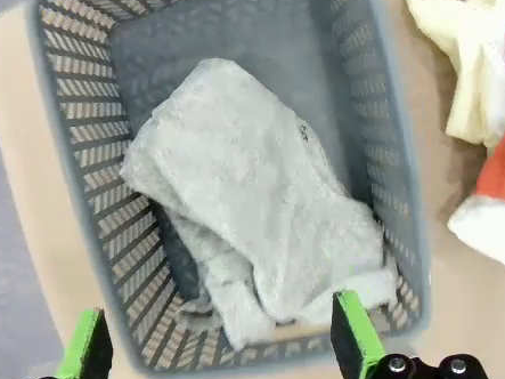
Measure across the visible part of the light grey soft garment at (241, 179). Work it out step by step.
True size ≈ 21.8 cm
Endpoints: (196, 67), (299, 321)
Size in the image = √((299 - 196)² + (321 - 67)²) = 274 px
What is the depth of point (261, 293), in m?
0.289
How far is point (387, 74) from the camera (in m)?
0.224
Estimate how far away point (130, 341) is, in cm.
28.9
